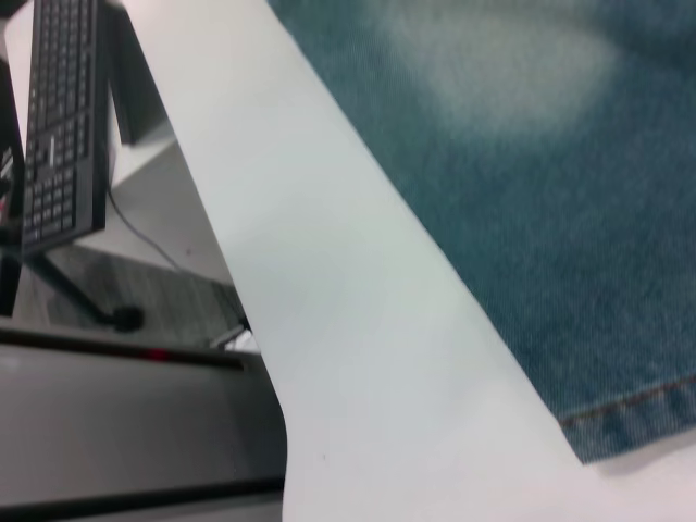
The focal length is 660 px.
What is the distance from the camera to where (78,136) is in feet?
2.428

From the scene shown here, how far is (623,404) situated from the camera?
227 millimetres

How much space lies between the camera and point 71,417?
525 mm

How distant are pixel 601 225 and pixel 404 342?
0.092 meters

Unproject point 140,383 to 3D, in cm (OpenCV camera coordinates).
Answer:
(-19.6, 11.0, 60.8)

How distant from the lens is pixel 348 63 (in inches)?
12.82

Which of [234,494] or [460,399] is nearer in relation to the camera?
[460,399]

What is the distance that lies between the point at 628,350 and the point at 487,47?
14.1cm

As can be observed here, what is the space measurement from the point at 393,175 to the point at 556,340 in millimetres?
105

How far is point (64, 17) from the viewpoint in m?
0.802

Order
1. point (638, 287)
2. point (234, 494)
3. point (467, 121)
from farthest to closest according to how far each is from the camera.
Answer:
point (234, 494) → point (467, 121) → point (638, 287)

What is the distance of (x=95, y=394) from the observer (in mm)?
560

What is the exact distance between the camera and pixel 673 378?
0.223 m

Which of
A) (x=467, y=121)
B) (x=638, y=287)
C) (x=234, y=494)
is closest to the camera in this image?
(x=638, y=287)

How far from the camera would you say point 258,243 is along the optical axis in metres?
0.338

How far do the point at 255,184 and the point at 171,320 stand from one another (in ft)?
3.574

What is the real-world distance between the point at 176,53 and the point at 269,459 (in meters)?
0.428

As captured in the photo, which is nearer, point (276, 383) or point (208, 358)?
point (276, 383)

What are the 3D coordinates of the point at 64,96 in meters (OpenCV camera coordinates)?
(-0.337, -0.194, 0.772)

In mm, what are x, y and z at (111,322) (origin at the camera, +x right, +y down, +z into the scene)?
(-521, 127, 1420)

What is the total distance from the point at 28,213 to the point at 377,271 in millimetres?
616

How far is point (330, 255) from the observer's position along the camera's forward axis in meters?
0.312
